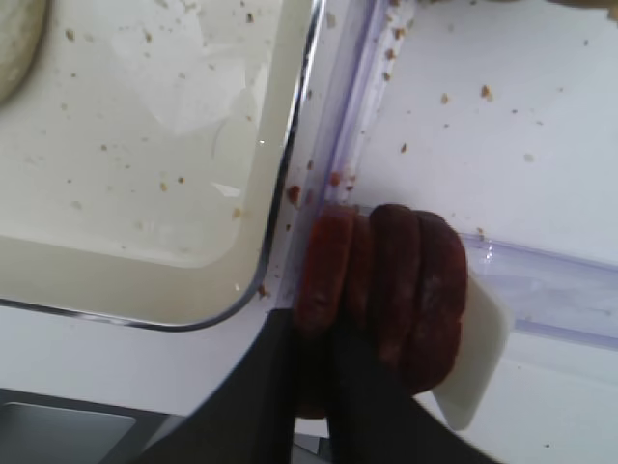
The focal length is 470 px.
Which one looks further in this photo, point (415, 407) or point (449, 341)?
point (449, 341)

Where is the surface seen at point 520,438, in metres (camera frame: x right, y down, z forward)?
(0.094, 0.099, 0.213)

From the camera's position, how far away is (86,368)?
187 millimetres

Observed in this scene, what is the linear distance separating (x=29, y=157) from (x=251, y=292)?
8.4cm

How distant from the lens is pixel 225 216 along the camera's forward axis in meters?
0.164

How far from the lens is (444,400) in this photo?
0.132 meters

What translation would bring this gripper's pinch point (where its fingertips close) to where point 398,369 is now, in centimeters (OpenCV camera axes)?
(2.2, 0.5, 0.0)

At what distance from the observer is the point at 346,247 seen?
0.111m

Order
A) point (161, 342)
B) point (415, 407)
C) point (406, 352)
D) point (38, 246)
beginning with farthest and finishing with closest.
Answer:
point (161, 342)
point (38, 246)
point (406, 352)
point (415, 407)

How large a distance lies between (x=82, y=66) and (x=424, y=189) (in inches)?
4.60

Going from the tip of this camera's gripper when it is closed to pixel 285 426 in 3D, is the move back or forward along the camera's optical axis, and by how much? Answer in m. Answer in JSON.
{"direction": "back", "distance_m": 0.049}

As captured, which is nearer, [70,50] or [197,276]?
[70,50]

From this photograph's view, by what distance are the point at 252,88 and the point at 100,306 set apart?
8.5cm

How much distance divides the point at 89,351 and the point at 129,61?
112 mm

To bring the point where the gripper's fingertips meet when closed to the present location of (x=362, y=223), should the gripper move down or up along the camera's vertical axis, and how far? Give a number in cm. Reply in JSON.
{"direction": "up", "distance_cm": 3.1}

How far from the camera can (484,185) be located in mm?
166

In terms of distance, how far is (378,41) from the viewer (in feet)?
0.483

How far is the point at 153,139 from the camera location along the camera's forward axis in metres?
0.153

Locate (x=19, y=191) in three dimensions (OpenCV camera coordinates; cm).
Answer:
(-9.7, -0.8, 15.8)

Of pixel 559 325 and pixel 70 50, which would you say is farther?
pixel 559 325

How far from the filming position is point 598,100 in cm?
15.7

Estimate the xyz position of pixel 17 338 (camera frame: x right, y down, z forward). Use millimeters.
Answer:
(-112, 46, 181)

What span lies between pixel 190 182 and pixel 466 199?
0.317 ft

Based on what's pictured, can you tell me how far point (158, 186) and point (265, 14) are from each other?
65 mm

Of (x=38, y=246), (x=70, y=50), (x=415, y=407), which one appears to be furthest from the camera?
(x=38, y=246)

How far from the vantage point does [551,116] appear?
15.9cm

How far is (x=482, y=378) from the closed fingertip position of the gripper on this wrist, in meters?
0.045
